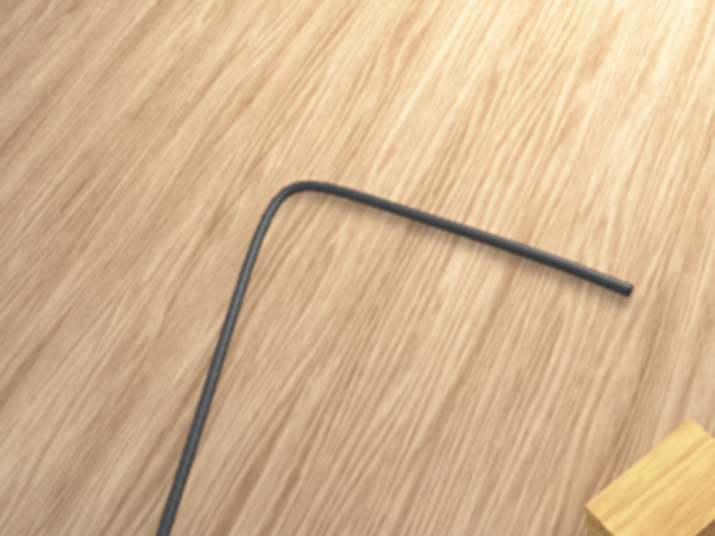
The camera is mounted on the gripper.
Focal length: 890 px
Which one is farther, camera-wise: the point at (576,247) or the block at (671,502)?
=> The point at (576,247)
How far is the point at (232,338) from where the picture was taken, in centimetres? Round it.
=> 46 cm
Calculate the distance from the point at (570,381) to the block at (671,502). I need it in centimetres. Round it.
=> 8 cm
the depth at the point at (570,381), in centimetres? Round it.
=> 41 cm
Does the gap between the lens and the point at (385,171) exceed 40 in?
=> No
